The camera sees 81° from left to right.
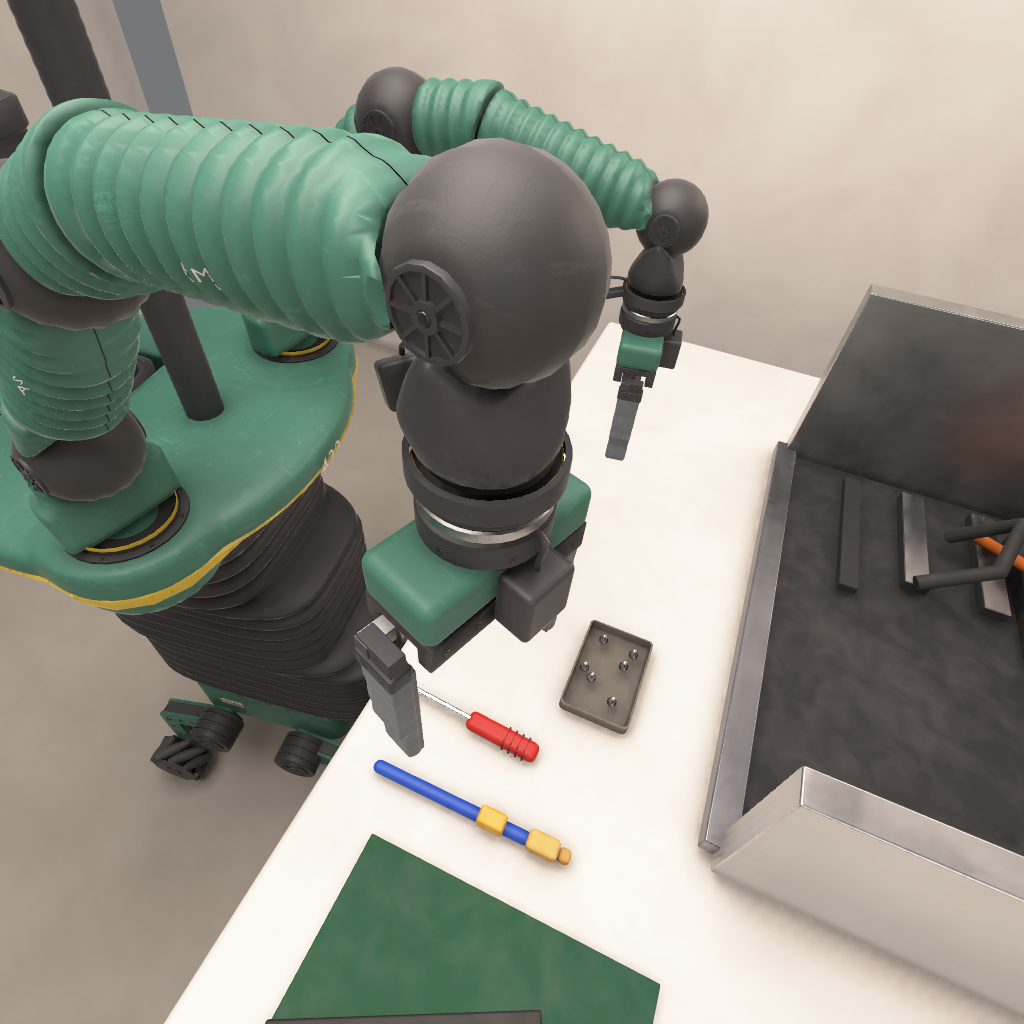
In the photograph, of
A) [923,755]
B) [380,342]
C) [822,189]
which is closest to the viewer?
[923,755]

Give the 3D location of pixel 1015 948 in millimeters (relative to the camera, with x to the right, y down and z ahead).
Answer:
(461, 399, 542)

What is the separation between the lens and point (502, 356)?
171mm

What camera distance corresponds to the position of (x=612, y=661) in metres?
0.90

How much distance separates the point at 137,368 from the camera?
2.793ft

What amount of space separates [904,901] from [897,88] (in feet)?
5.83

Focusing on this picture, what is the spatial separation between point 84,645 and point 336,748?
35.81 inches

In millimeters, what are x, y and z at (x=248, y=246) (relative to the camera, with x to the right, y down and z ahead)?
(-89, -89, 200)

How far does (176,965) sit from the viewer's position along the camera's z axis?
46.70 inches

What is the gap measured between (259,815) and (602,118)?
2.10 meters

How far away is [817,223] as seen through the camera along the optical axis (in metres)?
1.72

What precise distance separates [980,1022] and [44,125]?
106.7 cm

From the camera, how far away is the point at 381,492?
2.10 meters

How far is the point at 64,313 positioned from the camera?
1.095ft

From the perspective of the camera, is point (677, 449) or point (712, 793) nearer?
point (712, 793)

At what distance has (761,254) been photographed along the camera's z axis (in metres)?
1.84

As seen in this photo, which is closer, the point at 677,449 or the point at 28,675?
the point at 677,449

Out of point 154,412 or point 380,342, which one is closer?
point 154,412

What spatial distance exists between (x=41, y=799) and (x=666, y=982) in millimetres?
1463

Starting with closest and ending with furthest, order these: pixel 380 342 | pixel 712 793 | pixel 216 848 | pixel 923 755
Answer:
pixel 712 793 < pixel 923 755 < pixel 216 848 < pixel 380 342

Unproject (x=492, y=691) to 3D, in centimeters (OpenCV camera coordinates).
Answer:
(-2.8, 25.9, 85.5)

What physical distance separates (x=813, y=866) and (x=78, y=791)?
1568 millimetres

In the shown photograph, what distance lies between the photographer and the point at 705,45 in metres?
1.56
